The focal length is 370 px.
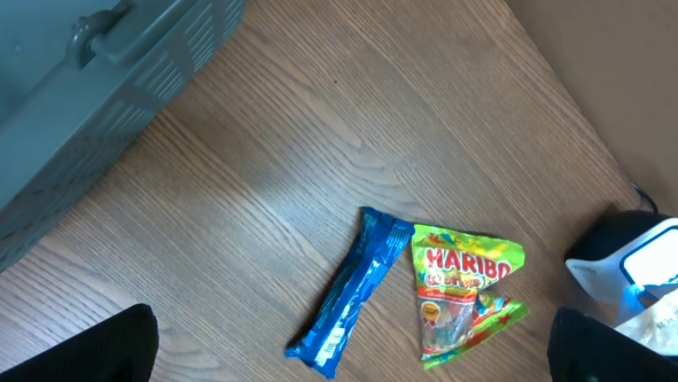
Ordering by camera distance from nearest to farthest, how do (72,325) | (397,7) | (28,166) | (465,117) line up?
(28,166) → (72,325) → (397,7) → (465,117)

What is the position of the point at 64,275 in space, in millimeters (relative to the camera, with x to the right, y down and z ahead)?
(-265, 82, 362)

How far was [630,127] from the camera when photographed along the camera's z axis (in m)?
0.463

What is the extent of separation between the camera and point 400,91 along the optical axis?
43.0 centimetres

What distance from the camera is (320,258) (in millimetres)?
422

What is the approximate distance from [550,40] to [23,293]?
2.095ft

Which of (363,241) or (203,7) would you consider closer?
(203,7)

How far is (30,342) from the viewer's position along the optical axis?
1.182ft

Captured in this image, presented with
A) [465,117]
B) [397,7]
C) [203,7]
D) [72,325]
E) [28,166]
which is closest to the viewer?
[28,166]

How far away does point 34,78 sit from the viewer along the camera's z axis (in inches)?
12.45

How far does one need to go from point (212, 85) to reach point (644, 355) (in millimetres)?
389

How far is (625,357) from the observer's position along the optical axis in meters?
0.065

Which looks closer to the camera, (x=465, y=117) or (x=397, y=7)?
(x=397, y=7)

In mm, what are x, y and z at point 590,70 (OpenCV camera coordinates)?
(309, -148, 448)

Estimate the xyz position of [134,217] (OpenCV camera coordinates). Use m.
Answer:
(-0.203, 0.026, 0.373)

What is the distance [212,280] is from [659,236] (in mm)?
524

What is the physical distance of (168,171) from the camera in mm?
377

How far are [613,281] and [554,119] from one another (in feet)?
0.721

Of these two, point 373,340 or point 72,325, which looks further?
point 373,340

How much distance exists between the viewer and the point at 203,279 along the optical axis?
1.291ft

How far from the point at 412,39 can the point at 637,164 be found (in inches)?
14.11

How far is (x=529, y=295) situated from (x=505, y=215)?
0.395 ft

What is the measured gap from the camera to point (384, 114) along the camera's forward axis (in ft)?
1.403
